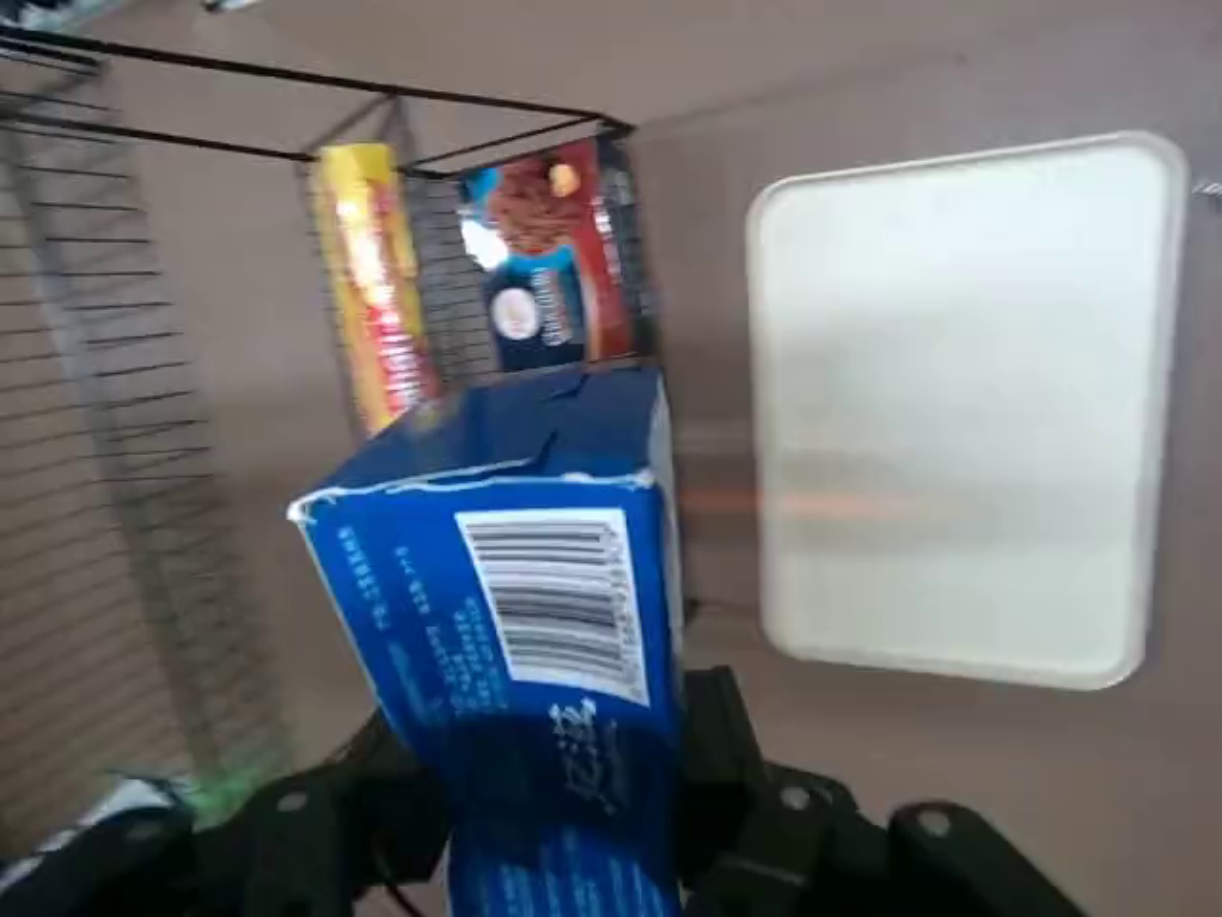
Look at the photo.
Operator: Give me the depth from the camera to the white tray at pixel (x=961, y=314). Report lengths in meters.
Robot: Somewhere near 0.510 m.
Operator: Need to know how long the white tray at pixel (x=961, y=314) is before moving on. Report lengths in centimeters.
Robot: It's 38.0 cm long.
